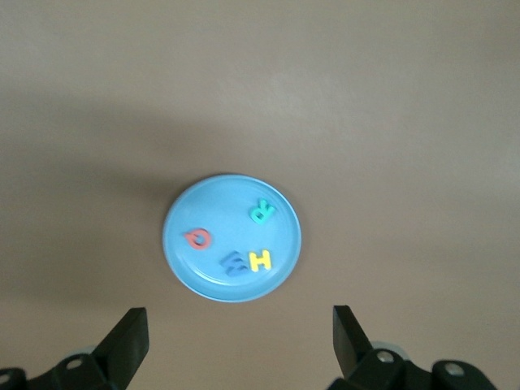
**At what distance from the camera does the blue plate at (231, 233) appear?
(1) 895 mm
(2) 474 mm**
(2) 474 mm

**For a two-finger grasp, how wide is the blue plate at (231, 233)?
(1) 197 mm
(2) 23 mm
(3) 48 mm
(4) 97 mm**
(1) 197 mm

